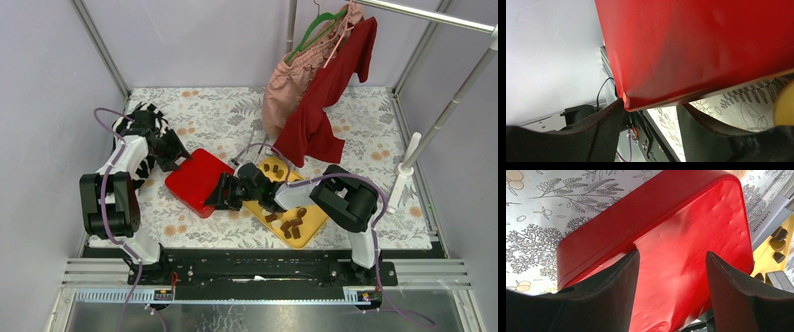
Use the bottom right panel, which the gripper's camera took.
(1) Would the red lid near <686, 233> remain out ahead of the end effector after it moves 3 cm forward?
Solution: no
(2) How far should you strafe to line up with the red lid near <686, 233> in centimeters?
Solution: right: 1 cm
